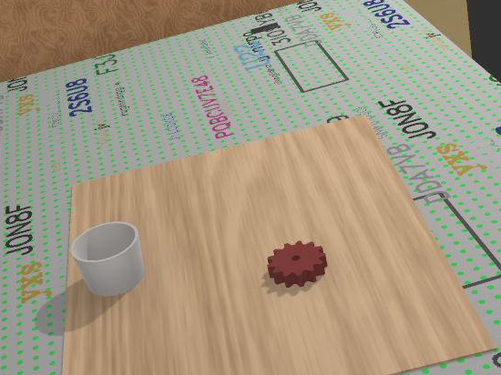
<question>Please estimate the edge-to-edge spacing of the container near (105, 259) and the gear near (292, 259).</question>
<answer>4.0 inches</answer>
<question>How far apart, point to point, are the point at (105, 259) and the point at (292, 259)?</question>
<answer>5.6 inches</answer>
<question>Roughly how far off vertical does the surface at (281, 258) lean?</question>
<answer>90 degrees</answer>
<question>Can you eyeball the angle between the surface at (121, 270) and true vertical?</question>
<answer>7 degrees</answer>
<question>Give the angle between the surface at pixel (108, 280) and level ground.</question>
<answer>83 degrees</answer>
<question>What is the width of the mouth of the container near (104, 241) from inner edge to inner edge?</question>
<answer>1.9 inches</answer>
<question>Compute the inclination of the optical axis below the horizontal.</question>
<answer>30 degrees</answer>
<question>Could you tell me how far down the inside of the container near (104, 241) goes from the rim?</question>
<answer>1.3 inches</answer>
